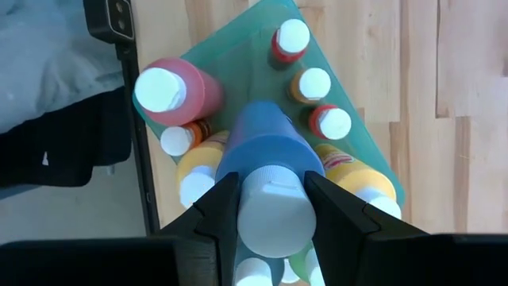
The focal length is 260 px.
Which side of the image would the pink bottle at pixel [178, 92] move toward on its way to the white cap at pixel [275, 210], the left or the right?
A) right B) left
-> A)
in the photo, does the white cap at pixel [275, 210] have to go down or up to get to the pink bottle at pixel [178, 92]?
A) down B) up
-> B)
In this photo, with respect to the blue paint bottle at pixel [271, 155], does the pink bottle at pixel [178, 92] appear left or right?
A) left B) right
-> A)
